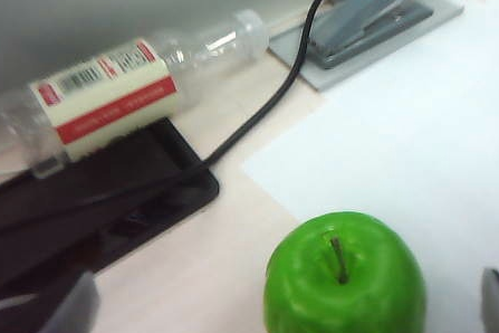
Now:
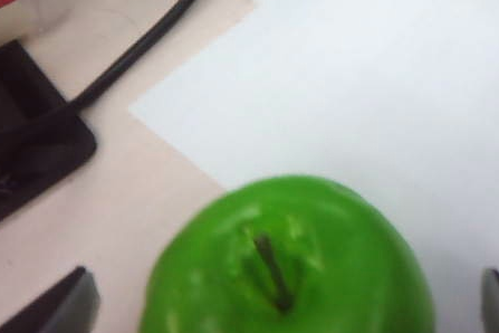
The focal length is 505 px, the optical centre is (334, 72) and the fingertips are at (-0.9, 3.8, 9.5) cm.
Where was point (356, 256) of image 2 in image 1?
[383, 255]
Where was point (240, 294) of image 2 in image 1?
[320, 268]
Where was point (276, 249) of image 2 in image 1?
[341, 246]
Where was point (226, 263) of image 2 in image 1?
[313, 252]
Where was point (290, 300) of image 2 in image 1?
[345, 278]
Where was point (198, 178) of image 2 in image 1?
[284, 214]
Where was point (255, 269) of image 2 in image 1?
[328, 257]
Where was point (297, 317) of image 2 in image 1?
[349, 282]
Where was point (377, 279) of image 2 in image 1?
[393, 268]
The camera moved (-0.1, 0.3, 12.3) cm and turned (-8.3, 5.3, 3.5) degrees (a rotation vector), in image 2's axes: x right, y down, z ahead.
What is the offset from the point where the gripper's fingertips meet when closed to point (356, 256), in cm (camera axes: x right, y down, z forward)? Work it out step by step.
Match in image 1: (383, 255)
Lens distortion: small
With the camera's turn undone = (383, 255) rotated by (8.3, -5.3, -3.5) degrees = (343, 173)
Disparity in y = 173 - 256 = -83 px
Pixels from centre = 173 - 72 = 101 px
Depth = (focal length · move down - pixels from centre · move ahead) / disparity = (505 · 0.3 - 101 · 12.3) / (-83) = (151.5 - 1242.3) / (-83) = -1090.8 / (-83) = 13.1 cm
Right of the camera = (x - centre x) · depth / focal length = (356 - 334) · 13.1 / 505 = 0.6 cm
Down from the camera = (y - centre y) · depth / focal length = (256 - 72) · 13.1 / 505 = 4.8 cm
From the fingertips = (right, down, depth) - fingertips = (0.6, 4.8, 13.1) - (-0.9, 3.8, 9.5) = (1.5, 1.0, 3.6) cm
If I closed now, would that point be between the fingertips? no
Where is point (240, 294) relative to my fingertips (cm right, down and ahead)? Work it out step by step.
Match in image 1: (320, 268)
Lens distortion: small
With the camera's turn undone = (320, 268) rotated by (8.3, -5.3, -3.5) degrees = (284, 190)
Disparity in y = 190 - 294 = -104 px
Pixels from centre = 190 - 72 = 118 px
Depth = (focal length · move down - pixels from centre · move ahead) / disparity = (505 · 0.3 - 118 · 12.3) / (-104) = (151.5 - 1451.4) / (-104) = -1299.9 / (-104) = 12.5 cm
Right of the camera = (x - centre x) · depth / focal length = (240 - 334) · 12.5 / 505 = -2.3 cm
Down from the camera = (y - centre y) · depth / focal length = (294 - 72) · 12.5 / 505 = 5.5 cm
From the fingertips = (right, down, depth) - fingertips = (-2.3, 5.5, 12.5) - (-0.9, 3.8, 9.5) = (-1.4, 1.7, 3.0) cm
If I closed now, would that point be between the fingertips? no
